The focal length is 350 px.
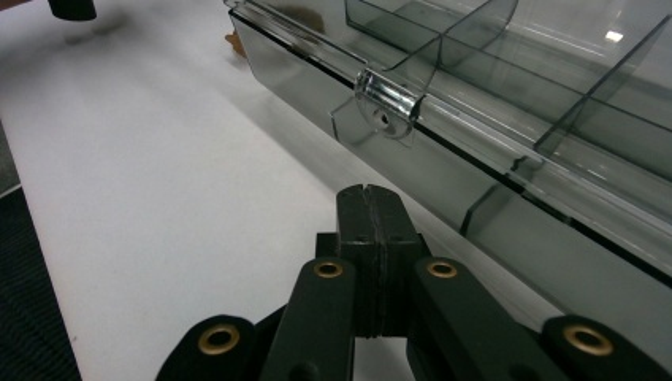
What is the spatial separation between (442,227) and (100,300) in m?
0.122

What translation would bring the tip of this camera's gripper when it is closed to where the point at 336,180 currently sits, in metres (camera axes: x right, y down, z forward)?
(-0.008, -0.013, 0.026)

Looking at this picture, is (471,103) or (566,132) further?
(471,103)

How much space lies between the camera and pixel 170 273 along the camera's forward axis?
124mm

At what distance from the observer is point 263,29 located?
12.9cm

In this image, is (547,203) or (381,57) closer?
(547,203)

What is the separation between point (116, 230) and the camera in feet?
0.453

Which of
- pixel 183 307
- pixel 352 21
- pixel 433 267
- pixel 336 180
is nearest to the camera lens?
pixel 433 267

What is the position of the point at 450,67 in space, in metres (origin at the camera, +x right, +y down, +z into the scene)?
(0.051, -0.054, 0.150)

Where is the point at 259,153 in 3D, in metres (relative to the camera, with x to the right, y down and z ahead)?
(-0.033, -0.017, 0.153)

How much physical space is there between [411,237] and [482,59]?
11.7 cm

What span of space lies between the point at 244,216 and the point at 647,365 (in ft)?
0.385

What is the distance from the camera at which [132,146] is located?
0.543 feet

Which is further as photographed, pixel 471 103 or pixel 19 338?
pixel 19 338

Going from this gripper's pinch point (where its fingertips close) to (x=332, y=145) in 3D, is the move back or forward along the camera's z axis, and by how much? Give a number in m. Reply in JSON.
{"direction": "forward", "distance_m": 0.037}

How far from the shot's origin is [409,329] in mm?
76

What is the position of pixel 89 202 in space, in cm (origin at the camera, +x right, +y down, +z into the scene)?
(-10.7, 0.5, 14.8)

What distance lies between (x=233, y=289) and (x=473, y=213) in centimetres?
8.1

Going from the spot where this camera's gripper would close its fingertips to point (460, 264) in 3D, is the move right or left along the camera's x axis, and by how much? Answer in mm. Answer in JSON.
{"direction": "right", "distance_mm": 18}

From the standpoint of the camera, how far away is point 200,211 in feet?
0.452

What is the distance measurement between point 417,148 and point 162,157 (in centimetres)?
12.0

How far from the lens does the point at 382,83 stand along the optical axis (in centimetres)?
9.2

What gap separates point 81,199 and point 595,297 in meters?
0.183

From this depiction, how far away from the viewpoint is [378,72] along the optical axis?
3.75 inches

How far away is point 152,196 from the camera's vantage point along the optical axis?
5.75 inches

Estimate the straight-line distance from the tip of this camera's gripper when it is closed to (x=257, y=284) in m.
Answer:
0.043

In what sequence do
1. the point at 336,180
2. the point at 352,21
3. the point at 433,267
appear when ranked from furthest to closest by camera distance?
the point at 352,21 > the point at 336,180 > the point at 433,267
